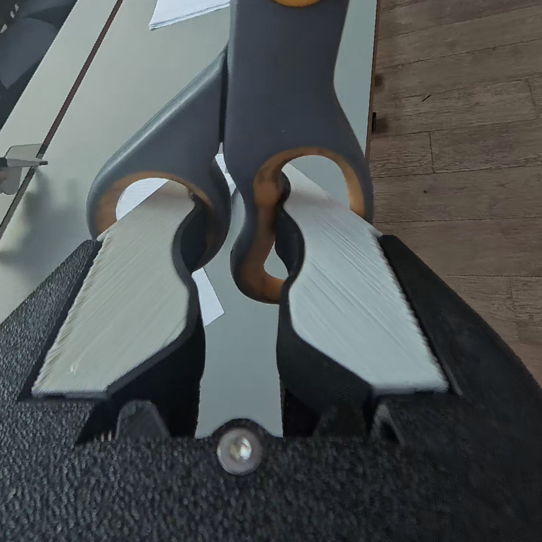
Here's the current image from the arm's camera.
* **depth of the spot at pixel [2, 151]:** 72.1 cm.
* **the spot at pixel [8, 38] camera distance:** 153.0 cm.
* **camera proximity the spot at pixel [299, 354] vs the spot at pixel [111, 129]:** The spot at pixel [299, 354].
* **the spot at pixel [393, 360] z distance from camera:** 7.3 cm.
